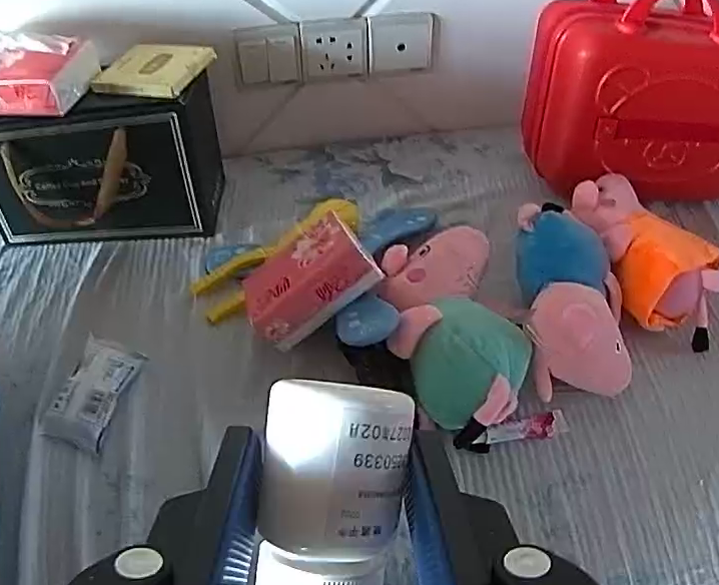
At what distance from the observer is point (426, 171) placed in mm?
788

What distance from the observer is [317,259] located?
21.34 inches

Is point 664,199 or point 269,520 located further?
point 664,199

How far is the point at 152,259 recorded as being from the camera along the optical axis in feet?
2.222

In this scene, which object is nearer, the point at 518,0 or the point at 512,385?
the point at 512,385

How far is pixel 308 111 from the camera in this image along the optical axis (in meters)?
0.794

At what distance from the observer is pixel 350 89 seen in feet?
2.567

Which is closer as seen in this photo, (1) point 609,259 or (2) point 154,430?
(2) point 154,430

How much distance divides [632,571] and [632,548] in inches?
0.82

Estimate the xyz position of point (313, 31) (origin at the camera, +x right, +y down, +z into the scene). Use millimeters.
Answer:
(-54, -322, 710)

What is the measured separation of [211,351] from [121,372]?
0.091m

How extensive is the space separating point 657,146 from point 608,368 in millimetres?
310

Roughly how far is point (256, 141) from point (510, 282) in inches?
15.47

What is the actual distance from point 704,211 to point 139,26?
2.527ft

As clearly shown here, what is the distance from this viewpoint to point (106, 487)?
1.593ft

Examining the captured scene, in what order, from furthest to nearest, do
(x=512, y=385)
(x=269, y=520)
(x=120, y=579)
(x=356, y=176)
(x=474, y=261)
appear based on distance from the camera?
(x=356, y=176)
(x=474, y=261)
(x=512, y=385)
(x=269, y=520)
(x=120, y=579)

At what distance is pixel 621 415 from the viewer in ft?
1.767

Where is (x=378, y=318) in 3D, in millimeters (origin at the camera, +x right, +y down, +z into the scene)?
(16, 22, 529)

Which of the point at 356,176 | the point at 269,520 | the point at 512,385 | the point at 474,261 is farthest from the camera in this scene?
the point at 356,176

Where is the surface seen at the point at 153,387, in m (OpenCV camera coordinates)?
(-0.196, 0.091, 0.560)

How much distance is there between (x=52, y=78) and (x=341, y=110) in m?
0.393

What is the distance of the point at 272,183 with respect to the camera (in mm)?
772

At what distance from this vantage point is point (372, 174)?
30.77 inches
